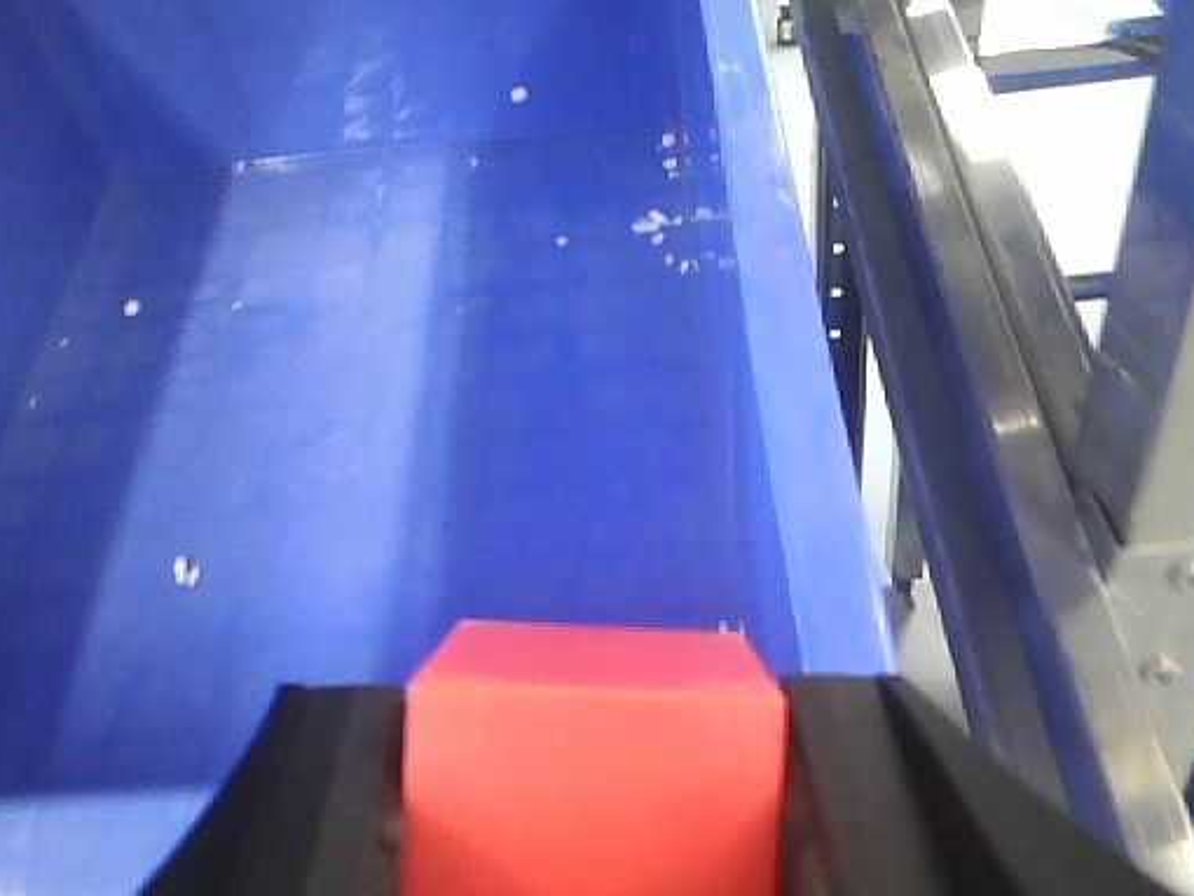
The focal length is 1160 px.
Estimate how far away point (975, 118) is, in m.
0.565
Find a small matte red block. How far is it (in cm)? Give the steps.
Position in the image: (595, 770)
Endpoints: (407, 833), (777, 840)
Size in the image = √((777 − 407)² + (840 − 833)²) = 370 px
Real size ≈ 3.2 cm
Depth = focal length × real size / size in the image = 1160 × 3.2 / 370 = 10.0 cm
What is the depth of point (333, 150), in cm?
60.9
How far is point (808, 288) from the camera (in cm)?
27.2
